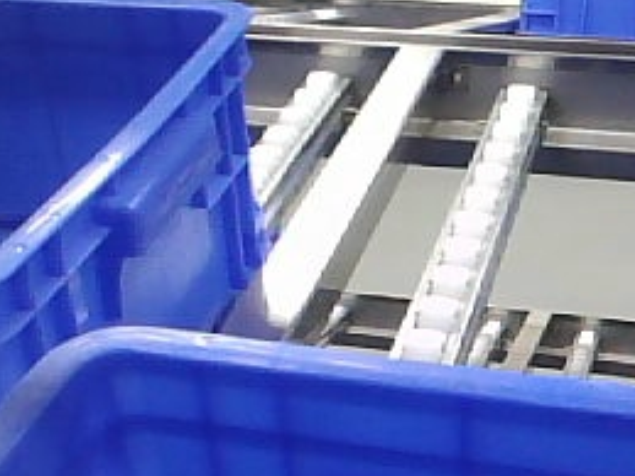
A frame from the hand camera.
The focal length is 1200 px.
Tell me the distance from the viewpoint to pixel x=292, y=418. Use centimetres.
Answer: 41.8 centimetres
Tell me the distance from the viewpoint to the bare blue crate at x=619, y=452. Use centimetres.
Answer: 38.4 centimetres
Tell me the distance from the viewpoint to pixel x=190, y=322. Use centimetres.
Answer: 67.4 centimetres
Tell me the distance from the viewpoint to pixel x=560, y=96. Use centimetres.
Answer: 104.8 centimetres
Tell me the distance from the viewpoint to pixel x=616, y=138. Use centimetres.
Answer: 104.1 centimetres
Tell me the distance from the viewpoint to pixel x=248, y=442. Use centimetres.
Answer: 42.9 centimetres
